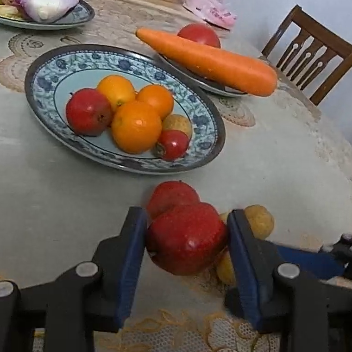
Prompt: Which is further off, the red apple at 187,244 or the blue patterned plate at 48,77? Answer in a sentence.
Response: Checking the red apple at 187,244 against the blue patterned plate at 48,77, the farther from the camera turns out to be the blue patterned plate.

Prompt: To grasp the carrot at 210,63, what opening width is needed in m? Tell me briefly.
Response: The carrot at 210,63 has a width of 0.038 metres.

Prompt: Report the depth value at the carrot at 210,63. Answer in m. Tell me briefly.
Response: The carrot at 210,63 sits 0.323 metres from the camera.

